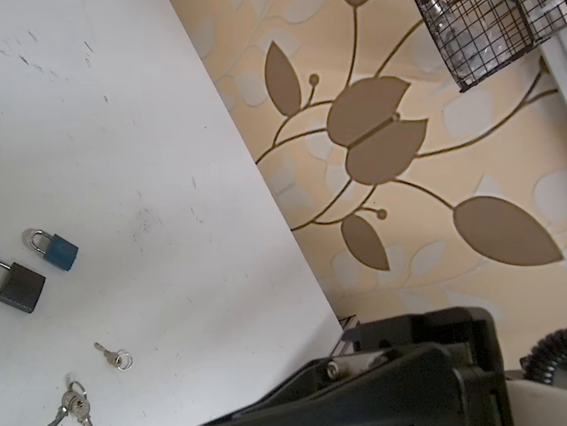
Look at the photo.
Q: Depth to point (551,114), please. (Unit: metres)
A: 0.605 metres
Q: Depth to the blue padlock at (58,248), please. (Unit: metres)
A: 0.363 metres
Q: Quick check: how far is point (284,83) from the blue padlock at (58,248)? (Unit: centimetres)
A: 48.7 centimetres
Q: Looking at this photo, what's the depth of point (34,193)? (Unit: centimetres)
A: 37.6 centimetres
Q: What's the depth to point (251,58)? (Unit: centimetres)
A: 75.9 centimetres
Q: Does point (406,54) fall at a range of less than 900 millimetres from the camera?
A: yep
